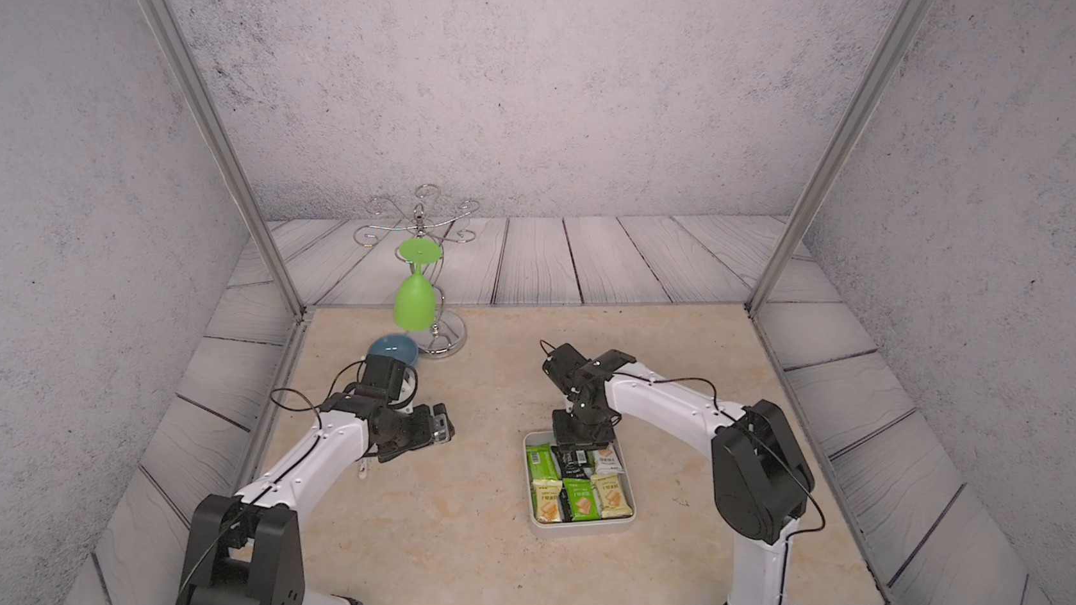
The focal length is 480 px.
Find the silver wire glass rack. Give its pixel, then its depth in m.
(446, 337), 1.221 m
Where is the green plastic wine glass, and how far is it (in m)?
(414, 306), 0.909 m
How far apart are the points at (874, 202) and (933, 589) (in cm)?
65.7
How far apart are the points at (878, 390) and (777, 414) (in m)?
0.52
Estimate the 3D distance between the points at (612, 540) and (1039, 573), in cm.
54.9
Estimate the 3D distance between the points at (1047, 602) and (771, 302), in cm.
74.3
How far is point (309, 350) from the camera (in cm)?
117.8
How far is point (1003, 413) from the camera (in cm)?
65.6
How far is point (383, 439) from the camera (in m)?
0.72
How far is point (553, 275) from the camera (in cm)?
120.3
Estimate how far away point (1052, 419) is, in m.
0.59
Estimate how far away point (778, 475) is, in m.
0.53
